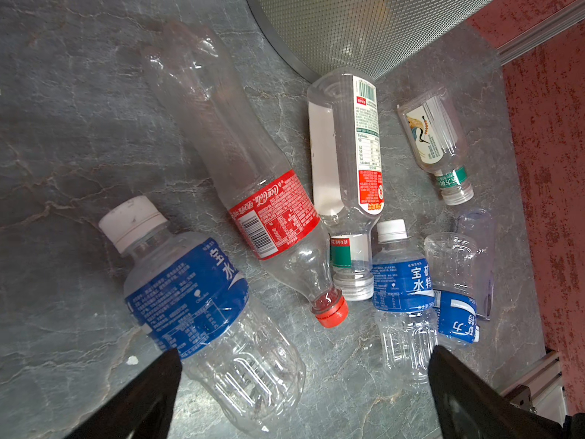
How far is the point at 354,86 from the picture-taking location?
22.8 centimetres

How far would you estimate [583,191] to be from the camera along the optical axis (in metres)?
0.536

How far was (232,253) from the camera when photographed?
0.738 feet

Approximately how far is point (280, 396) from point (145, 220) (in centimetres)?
13.3

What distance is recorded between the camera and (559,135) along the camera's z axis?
57.5 centimetres

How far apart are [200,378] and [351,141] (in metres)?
0.204

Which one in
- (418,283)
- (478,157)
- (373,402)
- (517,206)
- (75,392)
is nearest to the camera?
(75,392)

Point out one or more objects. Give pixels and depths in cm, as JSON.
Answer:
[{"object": "blue-labelled bottle", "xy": [189, 290], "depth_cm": 14.4}, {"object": "bench", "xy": [46, 131], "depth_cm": 17.5}]

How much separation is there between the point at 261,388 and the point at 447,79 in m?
0.572

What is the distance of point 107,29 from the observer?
0.659 feet

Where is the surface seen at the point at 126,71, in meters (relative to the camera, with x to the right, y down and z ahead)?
(-0.129, -0.109, 0.203)

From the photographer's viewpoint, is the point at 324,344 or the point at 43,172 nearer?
the point at 43,172

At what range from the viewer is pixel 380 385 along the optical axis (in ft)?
0.933

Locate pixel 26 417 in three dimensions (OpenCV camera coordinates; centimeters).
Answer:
(-15.2, 10.6, 15.3)

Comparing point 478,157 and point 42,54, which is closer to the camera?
point 42,54

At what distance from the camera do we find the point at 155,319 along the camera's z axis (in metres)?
0.143

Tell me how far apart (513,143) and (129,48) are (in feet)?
2.838

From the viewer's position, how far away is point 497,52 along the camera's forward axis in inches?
25.11
